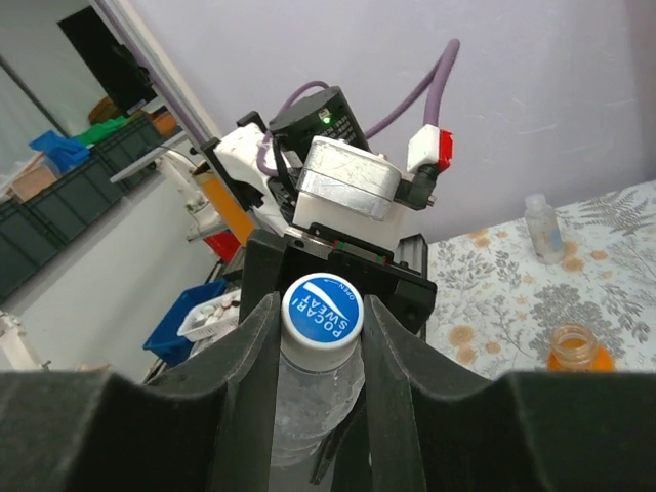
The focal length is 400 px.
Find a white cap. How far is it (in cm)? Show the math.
Pixel: (322, 302)
Opposite edges: (320, 371), (323, 273)
Size in the image = sqrt((323 - 320)**2 + (371 - 273)**2) = 98 px
Real size ~ 3.2 cm
Distance from the camera = focal length * real size / size in the image = 400 * 3.2 / 98 = 13.1 cm
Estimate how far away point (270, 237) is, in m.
0.214
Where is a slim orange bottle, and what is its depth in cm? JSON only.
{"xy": [577, 353], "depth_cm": 38.9}
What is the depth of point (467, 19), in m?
0.611
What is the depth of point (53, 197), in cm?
217.4
